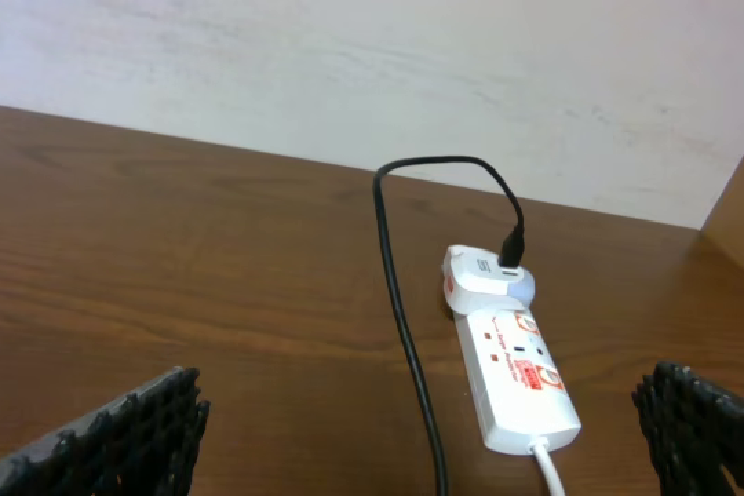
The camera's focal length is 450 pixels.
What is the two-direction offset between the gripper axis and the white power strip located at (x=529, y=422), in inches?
2.9 in right / 5.8 in down.
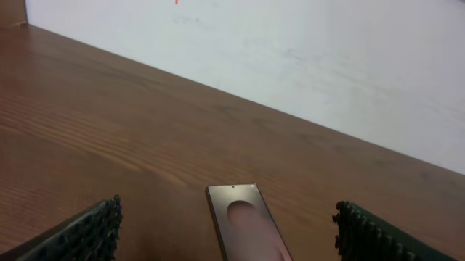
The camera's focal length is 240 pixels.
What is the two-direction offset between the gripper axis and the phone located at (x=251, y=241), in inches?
0.8 in right / 6.2 in down.
